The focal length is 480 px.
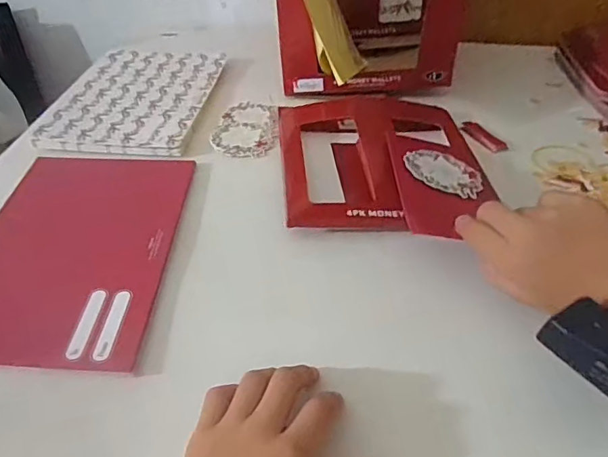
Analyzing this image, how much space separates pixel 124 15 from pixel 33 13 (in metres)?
0.17

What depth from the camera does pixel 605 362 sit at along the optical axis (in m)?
0.27

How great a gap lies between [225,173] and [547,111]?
16.21 inches

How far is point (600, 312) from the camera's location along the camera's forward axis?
281 millimetres

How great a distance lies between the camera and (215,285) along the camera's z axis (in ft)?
1.22

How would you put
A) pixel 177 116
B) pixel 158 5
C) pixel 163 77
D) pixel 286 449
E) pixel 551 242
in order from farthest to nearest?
pixel 158 5
pixel 163 77
pixel 177 116
pixel 551 242
pixel 286 449

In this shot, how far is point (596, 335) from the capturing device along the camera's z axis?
0.27 m

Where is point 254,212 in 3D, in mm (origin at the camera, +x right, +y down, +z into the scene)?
(-47, -14, 440)

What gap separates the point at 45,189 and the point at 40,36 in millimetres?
542

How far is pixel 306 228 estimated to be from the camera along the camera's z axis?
1.380 feet

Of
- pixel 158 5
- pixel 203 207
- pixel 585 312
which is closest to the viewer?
pixel 585 312

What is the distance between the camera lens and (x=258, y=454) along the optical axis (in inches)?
9.40

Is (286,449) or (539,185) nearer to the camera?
(286,449)

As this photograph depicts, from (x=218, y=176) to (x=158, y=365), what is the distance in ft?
0.74

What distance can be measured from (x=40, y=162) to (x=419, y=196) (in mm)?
386

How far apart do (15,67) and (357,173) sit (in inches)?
28.47

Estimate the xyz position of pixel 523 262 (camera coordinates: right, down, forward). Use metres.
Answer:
(0.138, 0.022, 0.326)

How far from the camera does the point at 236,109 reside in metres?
0.61

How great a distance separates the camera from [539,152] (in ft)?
1.83

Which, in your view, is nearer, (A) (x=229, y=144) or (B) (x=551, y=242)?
(B) (x=551, y=242)

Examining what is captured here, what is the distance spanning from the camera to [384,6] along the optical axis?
2.402 ft

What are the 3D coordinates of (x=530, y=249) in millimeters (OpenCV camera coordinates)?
(140, 14, 323)
